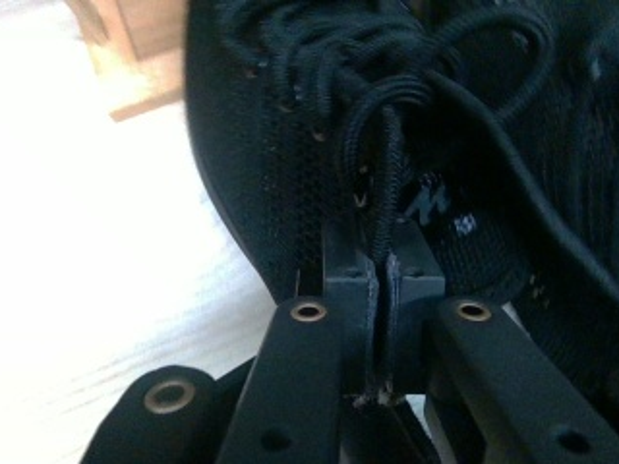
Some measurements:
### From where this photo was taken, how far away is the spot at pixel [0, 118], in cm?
20.4 centimetres.

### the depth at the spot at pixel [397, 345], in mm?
83 millimetres.

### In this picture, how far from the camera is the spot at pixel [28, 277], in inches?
7.2 inches.

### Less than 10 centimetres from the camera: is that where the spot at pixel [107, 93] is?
No.

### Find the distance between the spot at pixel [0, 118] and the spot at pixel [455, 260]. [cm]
21.5 centimetres.

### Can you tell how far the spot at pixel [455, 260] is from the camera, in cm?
12.1 centimetres.

